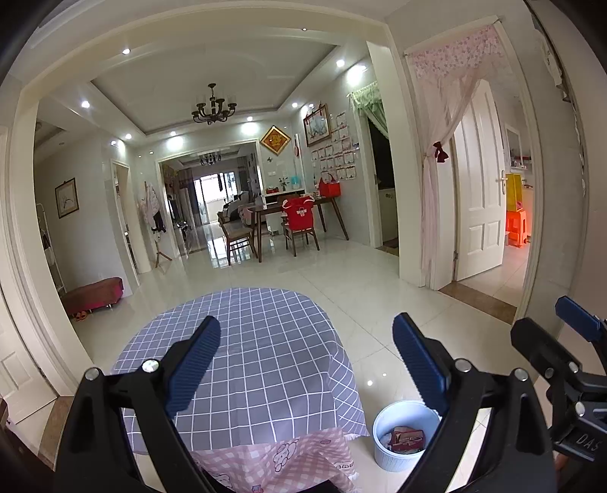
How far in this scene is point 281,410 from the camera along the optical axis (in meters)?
0.27

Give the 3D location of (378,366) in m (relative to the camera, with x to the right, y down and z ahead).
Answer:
(0.392, 0.614, 1.118)

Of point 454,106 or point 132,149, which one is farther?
point 132,149

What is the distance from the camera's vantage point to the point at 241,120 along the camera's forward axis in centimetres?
384.4

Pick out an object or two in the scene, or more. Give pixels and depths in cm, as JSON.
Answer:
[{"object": "chandelier", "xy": [213, 108], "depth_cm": 239.8}]

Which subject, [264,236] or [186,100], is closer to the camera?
[186,100]

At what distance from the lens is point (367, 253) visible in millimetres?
2823

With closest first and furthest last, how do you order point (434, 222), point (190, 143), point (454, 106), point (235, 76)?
point (454, 106) → point (434, 222) → point (235, 76) → point (190, 143)

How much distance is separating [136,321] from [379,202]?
3181 mm

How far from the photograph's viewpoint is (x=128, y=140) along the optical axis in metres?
2.79

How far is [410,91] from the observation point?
1332 mm

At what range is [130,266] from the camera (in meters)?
2.65

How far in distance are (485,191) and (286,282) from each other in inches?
83.77

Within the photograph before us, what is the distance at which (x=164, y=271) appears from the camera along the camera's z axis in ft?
11.03

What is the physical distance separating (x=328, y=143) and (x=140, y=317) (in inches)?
133.60

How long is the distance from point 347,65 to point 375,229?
220.0 cm

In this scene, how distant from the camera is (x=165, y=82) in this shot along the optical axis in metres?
1.81

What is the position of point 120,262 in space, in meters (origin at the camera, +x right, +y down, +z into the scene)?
(-2.475, 0.126, 2.399)
